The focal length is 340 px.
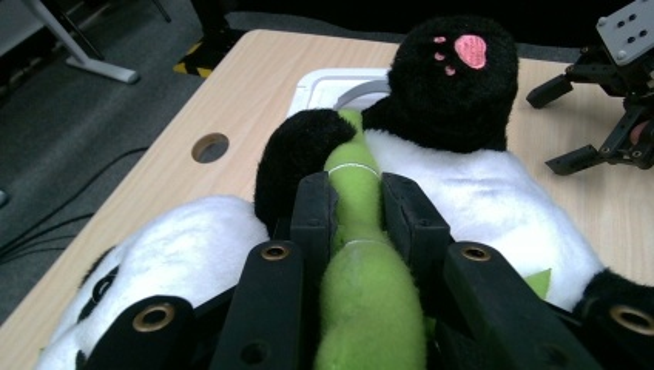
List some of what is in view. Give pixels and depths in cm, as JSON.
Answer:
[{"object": "green bamboo stalk", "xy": [355, 174], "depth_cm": 11.3}]

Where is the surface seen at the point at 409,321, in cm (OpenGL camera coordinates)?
(1.6, -2.6, -6.4)

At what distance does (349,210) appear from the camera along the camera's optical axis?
0.319ft

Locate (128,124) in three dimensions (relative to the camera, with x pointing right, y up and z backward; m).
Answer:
(-0.866, 0.265, -1.463)

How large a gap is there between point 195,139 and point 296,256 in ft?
1.34

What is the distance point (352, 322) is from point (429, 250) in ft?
0.09

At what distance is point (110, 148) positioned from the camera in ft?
4.57

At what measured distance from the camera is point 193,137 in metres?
0.44

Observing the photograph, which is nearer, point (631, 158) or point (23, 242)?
point (631, 158)

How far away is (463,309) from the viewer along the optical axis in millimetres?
63

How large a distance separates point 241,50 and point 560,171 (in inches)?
18.49

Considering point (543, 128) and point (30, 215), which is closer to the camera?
point (543, 128)

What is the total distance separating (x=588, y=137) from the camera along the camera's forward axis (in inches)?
13.79

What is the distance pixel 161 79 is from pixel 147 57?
24.6 centimetres

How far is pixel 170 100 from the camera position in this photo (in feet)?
4.96

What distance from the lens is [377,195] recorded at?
0.11 m

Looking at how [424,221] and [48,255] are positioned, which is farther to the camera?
[48,255]

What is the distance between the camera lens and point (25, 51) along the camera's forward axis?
1.79 meters
